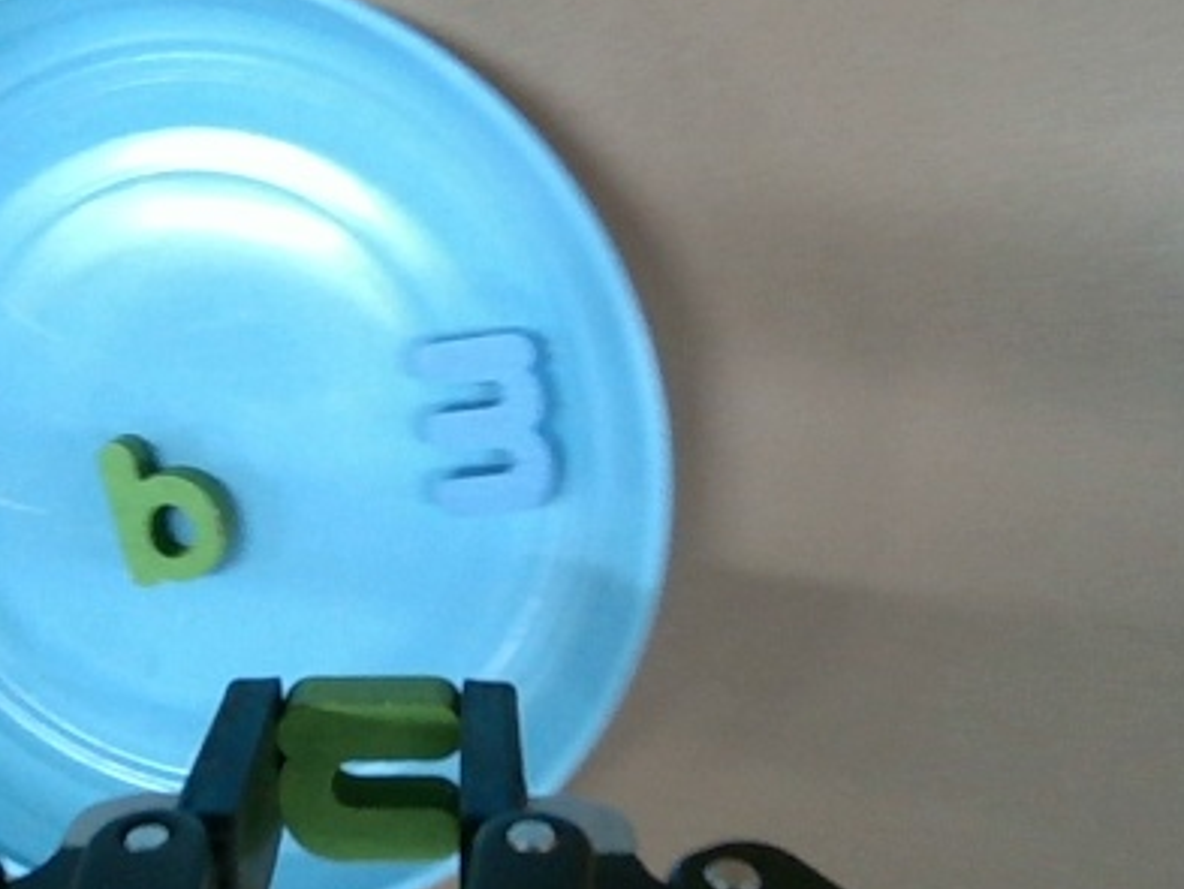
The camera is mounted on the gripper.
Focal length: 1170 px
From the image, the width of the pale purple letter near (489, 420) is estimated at 27 mm.
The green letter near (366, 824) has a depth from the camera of 148 mm.
